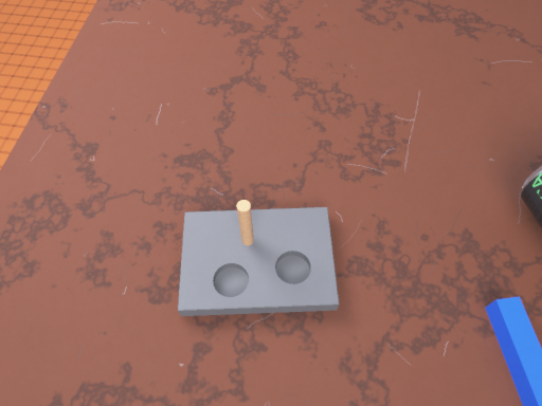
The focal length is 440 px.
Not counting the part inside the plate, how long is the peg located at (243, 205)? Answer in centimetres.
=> 5
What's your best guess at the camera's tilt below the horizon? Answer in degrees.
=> 60
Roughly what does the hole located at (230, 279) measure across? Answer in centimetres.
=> 2
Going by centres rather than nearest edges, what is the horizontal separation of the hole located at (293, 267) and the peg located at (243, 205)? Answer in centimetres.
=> 4
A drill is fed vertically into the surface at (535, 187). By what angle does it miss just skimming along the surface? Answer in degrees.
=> 6
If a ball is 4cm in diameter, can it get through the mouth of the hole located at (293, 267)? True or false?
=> False.
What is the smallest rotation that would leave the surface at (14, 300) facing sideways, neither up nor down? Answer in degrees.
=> 90
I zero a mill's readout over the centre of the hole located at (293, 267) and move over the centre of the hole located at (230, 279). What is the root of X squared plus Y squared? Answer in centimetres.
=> 4
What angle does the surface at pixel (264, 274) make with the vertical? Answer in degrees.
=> 90
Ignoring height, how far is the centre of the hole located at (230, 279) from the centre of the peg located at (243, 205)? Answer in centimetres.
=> 3
